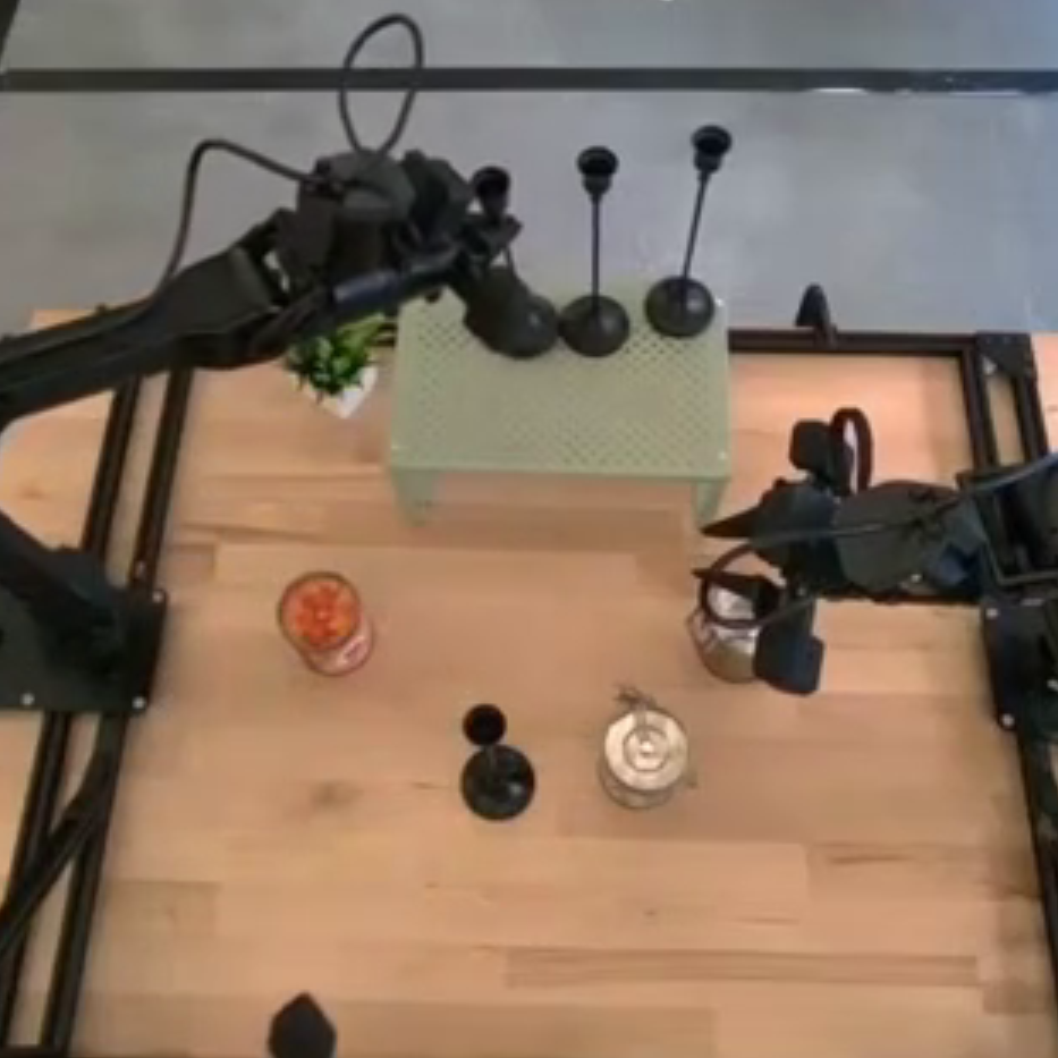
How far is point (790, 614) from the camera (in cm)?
74.8
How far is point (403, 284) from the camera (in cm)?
80.4
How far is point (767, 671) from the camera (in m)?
0.716
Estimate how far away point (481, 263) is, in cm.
83.8
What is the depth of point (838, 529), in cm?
70.4
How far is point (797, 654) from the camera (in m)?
0.717
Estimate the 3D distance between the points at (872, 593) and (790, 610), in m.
0.061
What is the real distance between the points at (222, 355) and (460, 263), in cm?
19.9
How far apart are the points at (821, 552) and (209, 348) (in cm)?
42.8
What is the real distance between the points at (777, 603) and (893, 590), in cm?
8.1
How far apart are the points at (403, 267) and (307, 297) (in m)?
0.092
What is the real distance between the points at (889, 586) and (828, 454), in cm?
10.7
